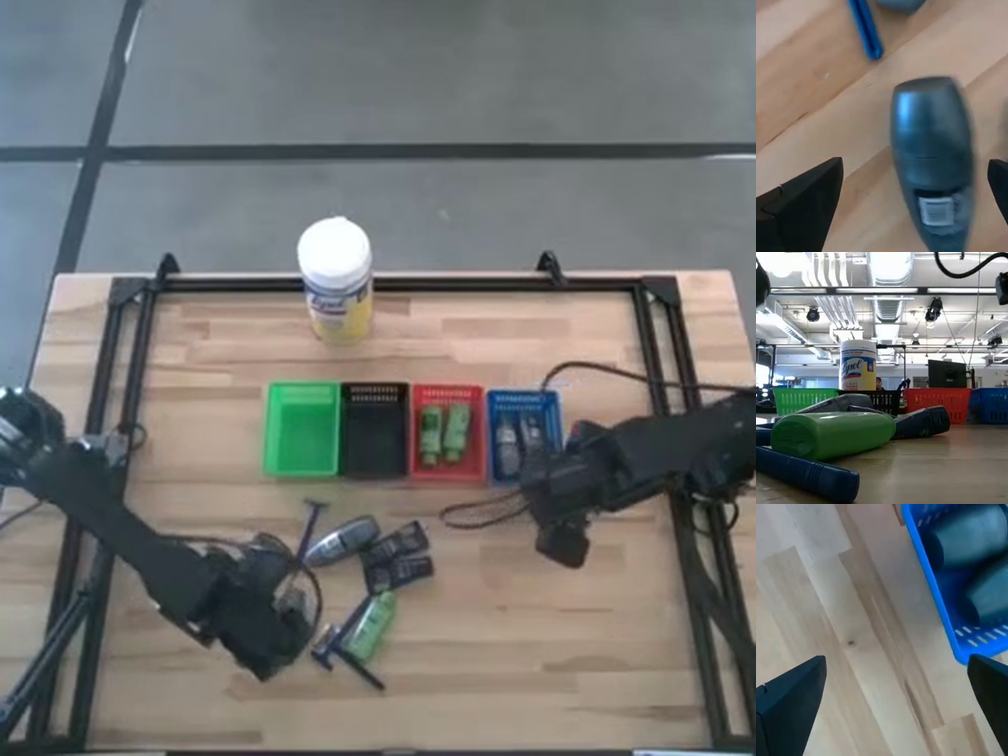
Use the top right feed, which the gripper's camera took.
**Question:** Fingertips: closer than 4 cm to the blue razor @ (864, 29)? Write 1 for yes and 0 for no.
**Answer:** 0

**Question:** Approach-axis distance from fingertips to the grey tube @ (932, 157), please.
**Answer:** About 1.2 cm, forward only.

